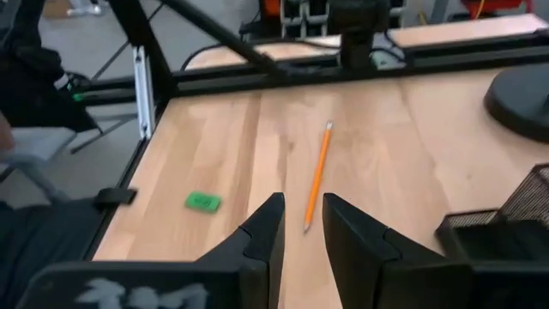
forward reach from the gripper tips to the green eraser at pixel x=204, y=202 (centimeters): 21.5
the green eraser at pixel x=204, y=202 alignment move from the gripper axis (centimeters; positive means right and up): -10.2, -12.4
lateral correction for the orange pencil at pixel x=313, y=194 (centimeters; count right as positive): 3.6
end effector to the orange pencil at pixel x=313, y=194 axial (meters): 0.208
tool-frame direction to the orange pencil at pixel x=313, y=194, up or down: down
